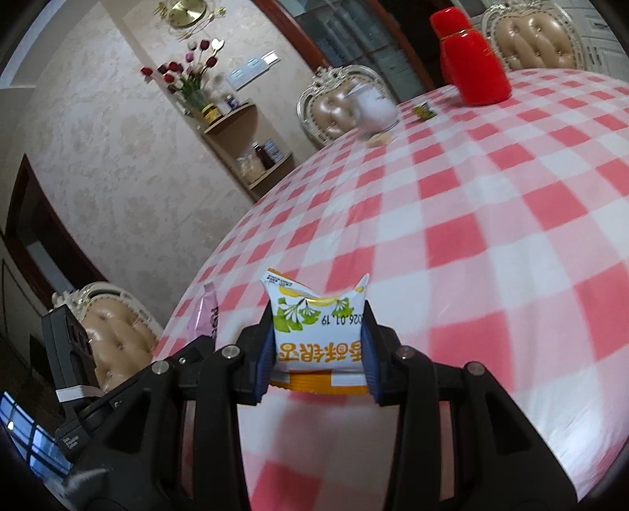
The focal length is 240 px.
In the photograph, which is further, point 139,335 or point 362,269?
point 139,335

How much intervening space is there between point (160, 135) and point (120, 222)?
0.504m

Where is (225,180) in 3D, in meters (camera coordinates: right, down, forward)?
(-0.422, -0.294, 1.014)

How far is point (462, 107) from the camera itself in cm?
42.1

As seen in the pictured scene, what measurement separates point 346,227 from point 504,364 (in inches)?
10.17

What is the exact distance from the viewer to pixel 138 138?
82.1 centimetres

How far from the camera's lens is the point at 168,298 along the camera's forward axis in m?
1.169

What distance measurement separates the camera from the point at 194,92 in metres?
0.949

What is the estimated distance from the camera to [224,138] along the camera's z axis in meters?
1.142

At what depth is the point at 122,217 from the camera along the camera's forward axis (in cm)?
94.0

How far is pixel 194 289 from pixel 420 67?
197.6cm

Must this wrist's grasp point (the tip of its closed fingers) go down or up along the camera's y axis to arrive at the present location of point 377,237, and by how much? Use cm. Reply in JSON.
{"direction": "up", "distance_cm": 4.5}

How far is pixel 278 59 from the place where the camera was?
1107 millimetres

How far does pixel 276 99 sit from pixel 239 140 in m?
0.337

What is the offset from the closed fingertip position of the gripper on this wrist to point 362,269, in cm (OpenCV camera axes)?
(4.3, -1.2, 11.2)

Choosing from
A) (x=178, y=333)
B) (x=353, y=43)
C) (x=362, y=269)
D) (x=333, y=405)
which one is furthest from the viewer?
(x=353, y=43)

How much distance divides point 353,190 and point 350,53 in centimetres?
153.7

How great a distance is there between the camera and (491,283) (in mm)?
139

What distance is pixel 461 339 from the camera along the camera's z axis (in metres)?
0.127

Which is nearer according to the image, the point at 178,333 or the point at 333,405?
the point at 333,405

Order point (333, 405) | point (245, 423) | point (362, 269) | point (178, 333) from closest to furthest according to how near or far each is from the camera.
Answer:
point (333, 405) → point (245, 423) → point (362, 269) → point (178, 333)

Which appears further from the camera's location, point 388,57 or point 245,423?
point 388,57

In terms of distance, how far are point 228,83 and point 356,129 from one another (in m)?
0.878

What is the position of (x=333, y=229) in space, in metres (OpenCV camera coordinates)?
(0.021, -0.022, 0.343)

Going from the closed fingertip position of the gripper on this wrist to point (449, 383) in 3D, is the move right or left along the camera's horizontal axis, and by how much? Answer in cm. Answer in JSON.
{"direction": "right", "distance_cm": 4.3}

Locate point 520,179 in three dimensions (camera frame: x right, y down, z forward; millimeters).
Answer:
(213, -70, 182)

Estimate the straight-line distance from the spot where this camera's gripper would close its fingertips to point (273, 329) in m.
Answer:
0.038
